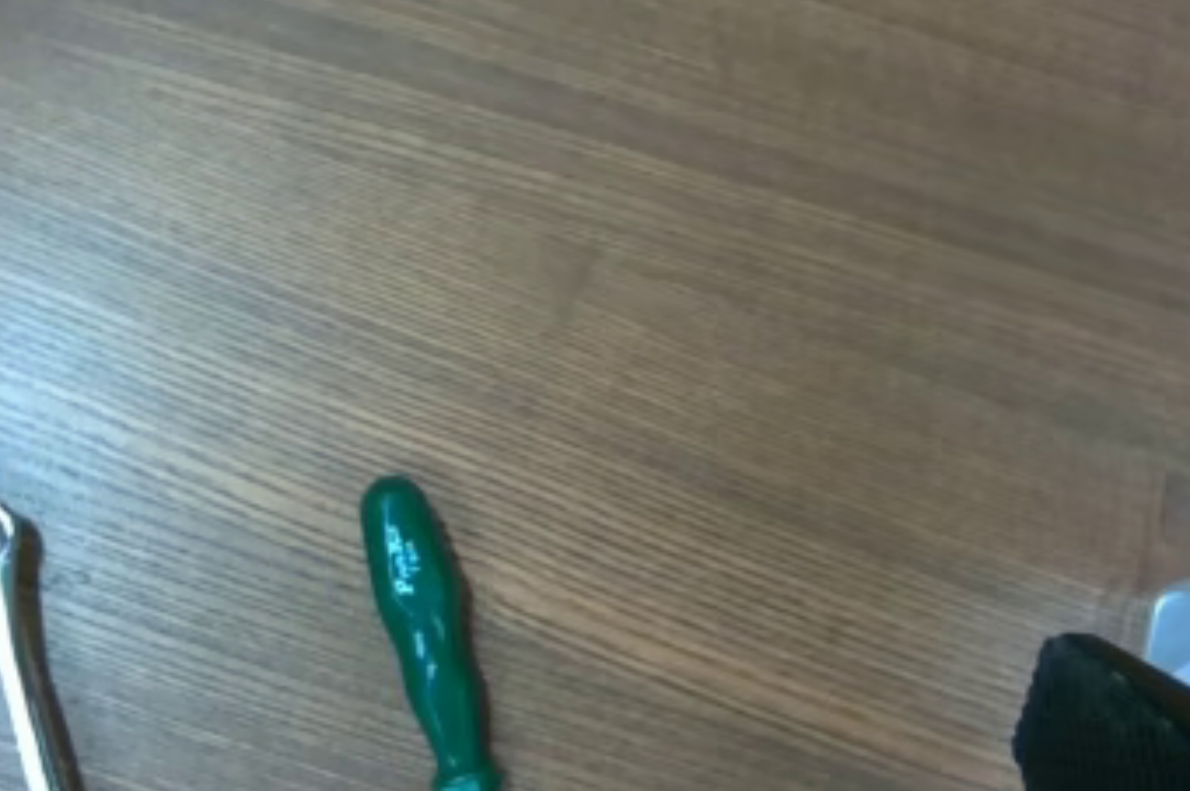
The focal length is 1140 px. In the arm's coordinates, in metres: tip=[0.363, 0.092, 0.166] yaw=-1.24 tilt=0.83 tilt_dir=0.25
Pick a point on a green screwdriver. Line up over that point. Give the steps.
Green screwdriver: pixel (411, 565)
Going straight down, the gripper lands at: (418, 712)
Offset right in the image ≈ -0.003 m
Offset up in the image ≈ 0.032 m
Image right, in the arm's axes = (cos(yaw), sin(yaw)) = (cos(-1.24), sin(-1.24)) = (0.325, -0.946)
Image up, in the arm's axes = (-sin(yaw), cos(yaw)) = (0.946, 0.325)
Move = offset right · image right + offset up · image up = -0.003 · (0.325, -0.946) + 0.032 · (0.946, 0.325) = (0.029, 0.013) m
New position = tip + move = (0.363, 0.092) + (0.029, 0.013) = (0.392, 0.105) m
Length of the move = √(0.029² + 0.013²) = 0.032 m
Lined up before moving (within 0.02 m)? 0.032 ≥ 0.02, so no
